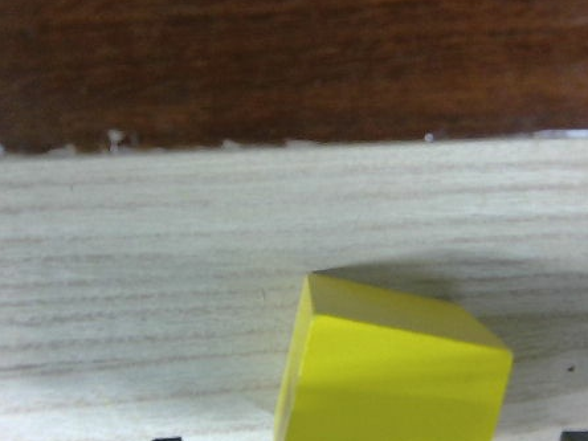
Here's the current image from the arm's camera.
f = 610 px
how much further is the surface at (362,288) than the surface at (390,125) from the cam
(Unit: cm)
8.4 cm
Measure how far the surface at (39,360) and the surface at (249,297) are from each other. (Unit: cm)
6.8 cm
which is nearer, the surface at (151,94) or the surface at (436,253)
The surface at (151,94)
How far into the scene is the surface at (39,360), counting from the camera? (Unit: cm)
19.2 cm
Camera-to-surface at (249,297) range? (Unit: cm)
19.1 cm
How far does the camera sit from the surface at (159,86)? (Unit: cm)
9.9 cm
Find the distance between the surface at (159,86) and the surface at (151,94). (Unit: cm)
0.2 cm
